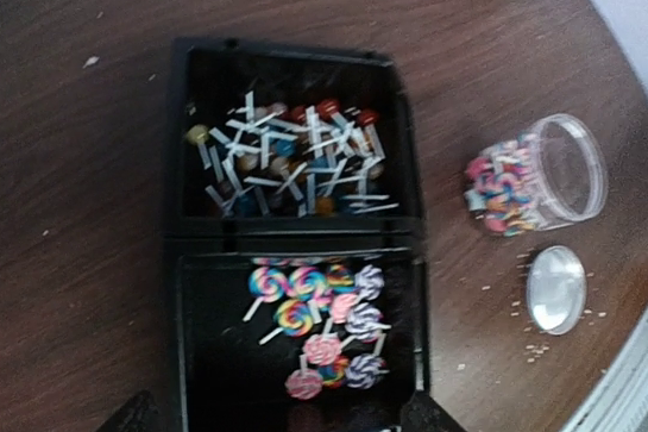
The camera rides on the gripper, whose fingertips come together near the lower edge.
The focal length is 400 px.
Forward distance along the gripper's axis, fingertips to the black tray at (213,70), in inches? 7.6 inches
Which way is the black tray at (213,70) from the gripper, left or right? left
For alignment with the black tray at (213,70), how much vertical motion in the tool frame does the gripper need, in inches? 2.6 inches up
